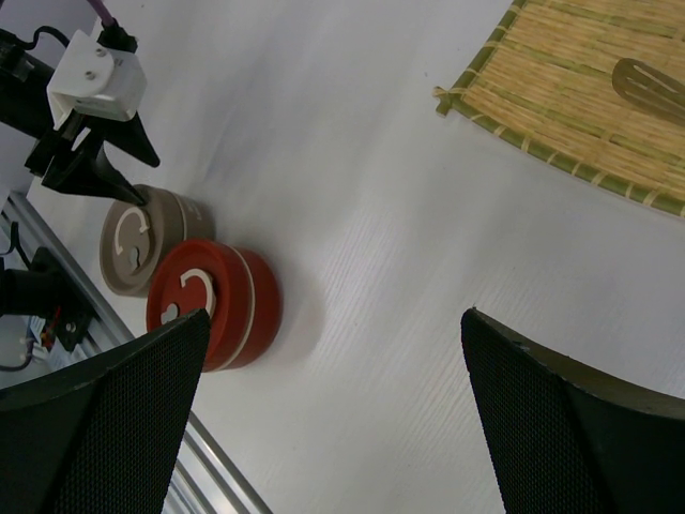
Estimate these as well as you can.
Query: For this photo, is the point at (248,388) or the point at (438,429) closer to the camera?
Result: The point at (438,429).
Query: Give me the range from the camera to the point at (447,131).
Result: 32.0 cm.
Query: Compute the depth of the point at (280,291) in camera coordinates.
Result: 38.5 cm.
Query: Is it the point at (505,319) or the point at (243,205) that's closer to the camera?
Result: The point at (505,319).
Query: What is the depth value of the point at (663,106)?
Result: 24.1 cm.
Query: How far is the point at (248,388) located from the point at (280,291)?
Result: 9.5 cm.
